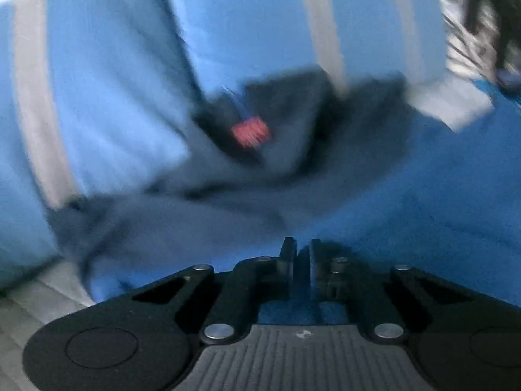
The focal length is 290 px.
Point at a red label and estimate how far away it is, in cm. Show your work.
Pixel: (250, 131)
Endpoints: (237, 141), (266, 124)
Size in the image = sqrt((266 - 237)^2 + (141 - 124)^2) = 34 px
Actual size: about 3.7 cm
Distance = focal length * actual size / size in the image = 290 * 3.7 / 34 = 31.6 cm
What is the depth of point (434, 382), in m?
0.042
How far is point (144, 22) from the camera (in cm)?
25.7
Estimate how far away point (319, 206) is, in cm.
26.9
